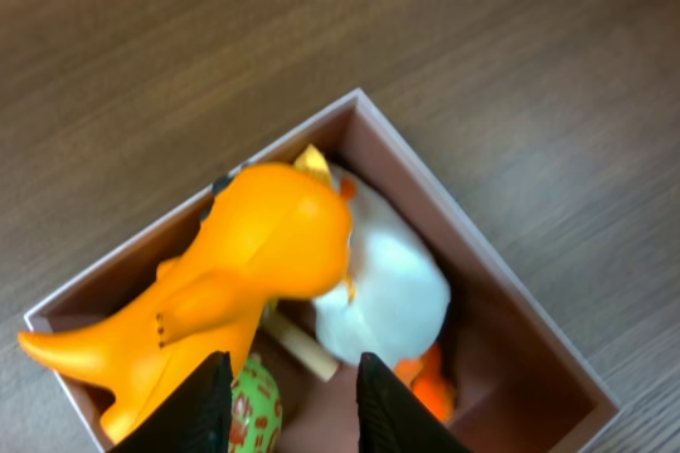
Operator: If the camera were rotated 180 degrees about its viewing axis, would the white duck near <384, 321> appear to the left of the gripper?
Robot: yes
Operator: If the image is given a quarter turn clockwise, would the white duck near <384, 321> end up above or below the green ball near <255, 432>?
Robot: below
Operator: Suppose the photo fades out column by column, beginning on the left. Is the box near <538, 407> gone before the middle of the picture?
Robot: no
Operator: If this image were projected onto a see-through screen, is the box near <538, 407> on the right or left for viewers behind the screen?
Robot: left
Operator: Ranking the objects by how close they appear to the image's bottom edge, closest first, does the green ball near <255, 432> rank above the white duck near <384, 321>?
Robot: yes
